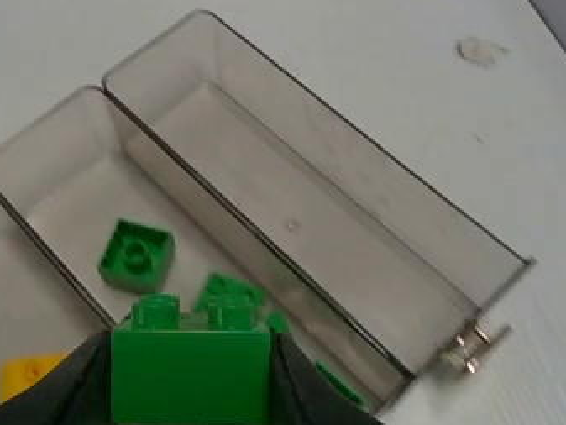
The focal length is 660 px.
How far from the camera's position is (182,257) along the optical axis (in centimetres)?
36.8

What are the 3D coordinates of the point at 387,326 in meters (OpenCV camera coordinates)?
(0.055, 0.061, 0.352)

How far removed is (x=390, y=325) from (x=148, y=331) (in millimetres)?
244

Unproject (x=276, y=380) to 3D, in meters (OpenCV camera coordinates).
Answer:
(-0.001, 0.030, 0.117)

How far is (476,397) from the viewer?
0.337 meters

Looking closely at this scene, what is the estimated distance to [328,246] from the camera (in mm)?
375

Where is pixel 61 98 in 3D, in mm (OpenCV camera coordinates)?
(-144, -74, 424)

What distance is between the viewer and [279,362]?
0.405 ft

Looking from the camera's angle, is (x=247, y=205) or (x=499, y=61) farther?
(x=499, y=61)

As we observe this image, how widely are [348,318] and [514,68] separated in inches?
9.13

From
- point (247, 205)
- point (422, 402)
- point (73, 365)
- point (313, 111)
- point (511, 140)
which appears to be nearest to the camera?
point (73, 365)

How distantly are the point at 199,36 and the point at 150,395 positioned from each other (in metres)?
0.300

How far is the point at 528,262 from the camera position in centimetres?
30.3

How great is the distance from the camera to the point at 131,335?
125 mm

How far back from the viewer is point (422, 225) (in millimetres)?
352

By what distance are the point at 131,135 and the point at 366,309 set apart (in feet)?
0.531

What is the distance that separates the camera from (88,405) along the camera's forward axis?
0.104m

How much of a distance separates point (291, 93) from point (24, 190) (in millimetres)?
159

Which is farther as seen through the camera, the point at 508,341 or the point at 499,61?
the point at 499,61

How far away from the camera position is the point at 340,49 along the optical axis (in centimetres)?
44.7

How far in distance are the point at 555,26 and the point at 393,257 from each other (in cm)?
20.1

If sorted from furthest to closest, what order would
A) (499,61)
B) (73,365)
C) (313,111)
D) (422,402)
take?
(499,61) → (313,111) → (422,402) → (73,365)

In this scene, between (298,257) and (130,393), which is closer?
(130,393)
